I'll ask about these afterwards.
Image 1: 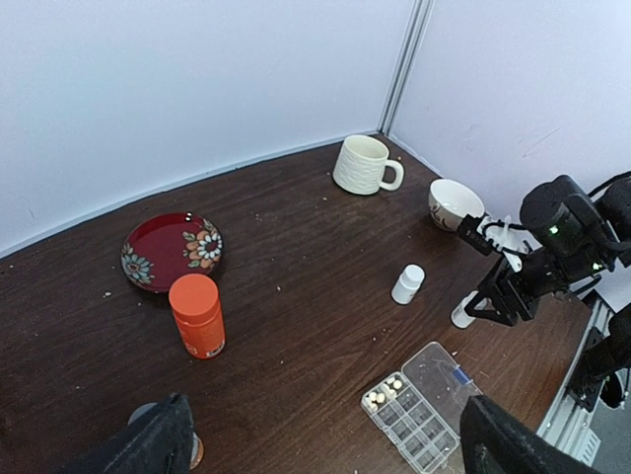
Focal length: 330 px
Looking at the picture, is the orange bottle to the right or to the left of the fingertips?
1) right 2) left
2) left
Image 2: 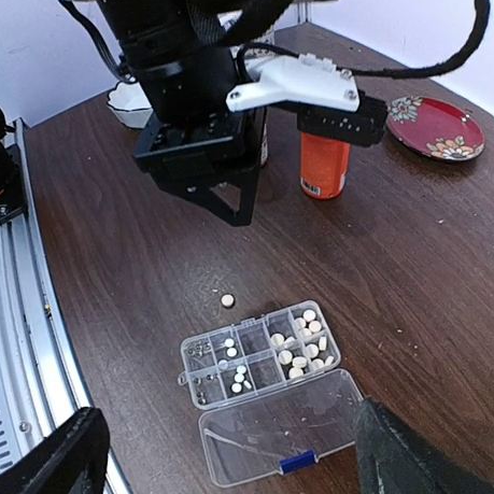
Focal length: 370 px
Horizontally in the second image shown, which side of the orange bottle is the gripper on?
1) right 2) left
2) left
